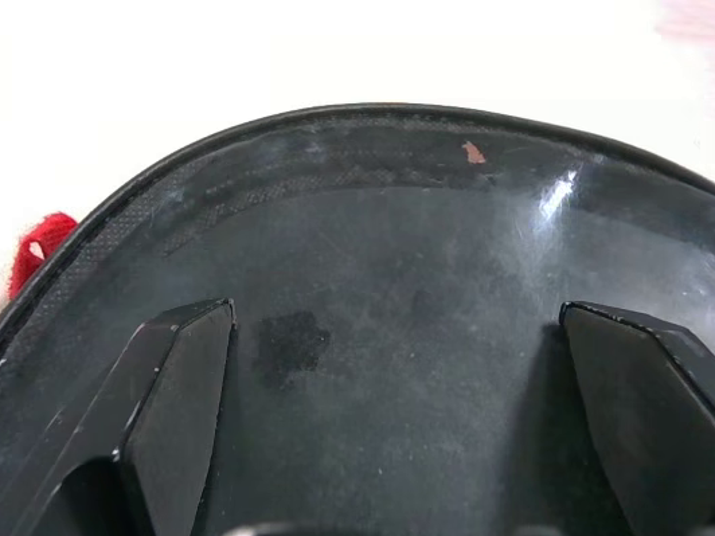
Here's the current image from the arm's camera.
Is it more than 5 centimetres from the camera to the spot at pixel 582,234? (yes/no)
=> Yes.
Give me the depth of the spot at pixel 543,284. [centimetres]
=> Roughly 11.5 centimetres.
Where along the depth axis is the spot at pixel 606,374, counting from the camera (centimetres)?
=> Roughly 9.0 centimetres.
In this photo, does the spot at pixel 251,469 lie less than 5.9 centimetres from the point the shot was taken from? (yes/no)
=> No.
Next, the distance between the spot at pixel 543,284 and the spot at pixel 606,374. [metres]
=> Roughly 0.029 metres.
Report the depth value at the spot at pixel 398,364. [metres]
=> Roughly 0.105 metres.
